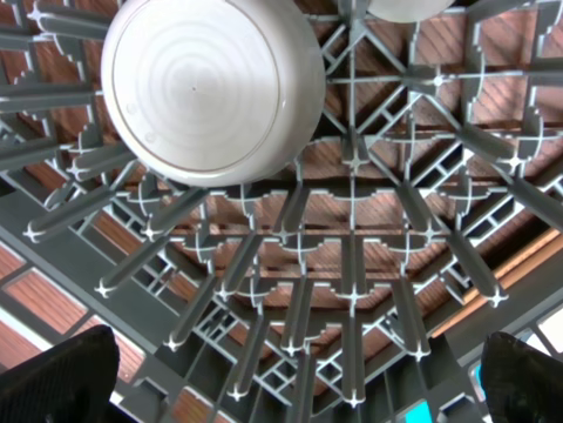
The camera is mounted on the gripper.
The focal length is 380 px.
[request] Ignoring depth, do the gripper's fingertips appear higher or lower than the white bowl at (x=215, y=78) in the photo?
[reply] The gripper's fingertips are lower in the photo.
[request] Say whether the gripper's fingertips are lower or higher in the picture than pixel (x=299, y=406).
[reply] In the picture, the gripper's fingertips appear higher than pixel (x=299, y=406).
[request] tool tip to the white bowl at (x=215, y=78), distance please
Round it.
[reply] About 13cm straight-line.
